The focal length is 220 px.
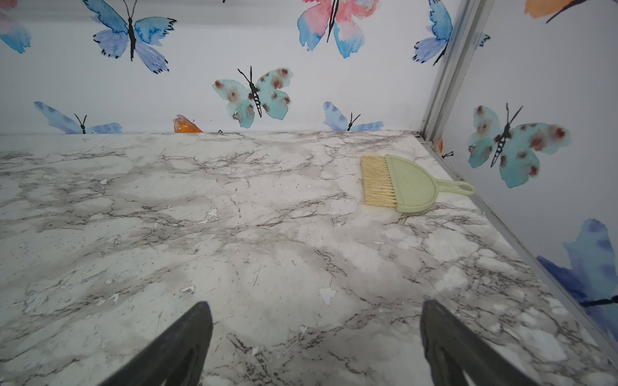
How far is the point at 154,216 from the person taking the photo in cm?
26.4

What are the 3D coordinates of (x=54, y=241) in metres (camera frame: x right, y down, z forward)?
(-0.276, 0.050, 0.233)

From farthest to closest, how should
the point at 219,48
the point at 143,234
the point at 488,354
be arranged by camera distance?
the point at 219,48 > the point at 143,234 > the point at 488,354

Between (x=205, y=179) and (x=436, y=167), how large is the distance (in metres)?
0.359

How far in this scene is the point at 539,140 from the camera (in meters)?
0.276

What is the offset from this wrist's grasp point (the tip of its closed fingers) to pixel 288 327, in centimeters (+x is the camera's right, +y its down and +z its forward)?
(-1.8, 5.3, 8.2)

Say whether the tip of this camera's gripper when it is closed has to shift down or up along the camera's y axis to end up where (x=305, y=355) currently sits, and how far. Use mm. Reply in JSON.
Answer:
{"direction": "down", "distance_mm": 65}

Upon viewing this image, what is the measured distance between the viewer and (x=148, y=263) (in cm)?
21.7

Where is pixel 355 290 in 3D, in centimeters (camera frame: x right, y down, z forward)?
(4.2, 8.6, 20.2)

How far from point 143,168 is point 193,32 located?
0.760ft

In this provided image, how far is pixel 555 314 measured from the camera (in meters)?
0.190

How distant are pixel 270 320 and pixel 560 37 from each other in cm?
42.7

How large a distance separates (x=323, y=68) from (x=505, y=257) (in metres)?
0.385

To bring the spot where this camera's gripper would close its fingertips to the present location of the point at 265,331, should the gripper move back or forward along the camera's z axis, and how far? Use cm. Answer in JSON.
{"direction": "forward", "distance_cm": 8.0}

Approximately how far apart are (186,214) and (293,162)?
17.1cm

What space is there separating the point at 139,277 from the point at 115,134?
0.349 m

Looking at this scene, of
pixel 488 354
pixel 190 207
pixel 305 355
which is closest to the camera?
pixel 488 354

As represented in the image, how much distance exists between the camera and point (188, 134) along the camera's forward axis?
426 millimetres

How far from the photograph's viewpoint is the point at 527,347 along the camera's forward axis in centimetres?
17.1

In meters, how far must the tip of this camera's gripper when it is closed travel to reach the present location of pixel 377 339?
0.111

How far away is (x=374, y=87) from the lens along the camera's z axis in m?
0.438

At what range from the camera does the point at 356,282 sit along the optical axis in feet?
0.683

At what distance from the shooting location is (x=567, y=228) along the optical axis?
24.9 centimetres

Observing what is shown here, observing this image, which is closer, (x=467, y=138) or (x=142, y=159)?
(x=142, y=159)

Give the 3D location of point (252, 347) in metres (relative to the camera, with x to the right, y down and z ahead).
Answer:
(-0.044, 0.112, 0.167)

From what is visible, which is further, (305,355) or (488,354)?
(305,355)

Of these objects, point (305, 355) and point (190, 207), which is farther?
point (190, 207)
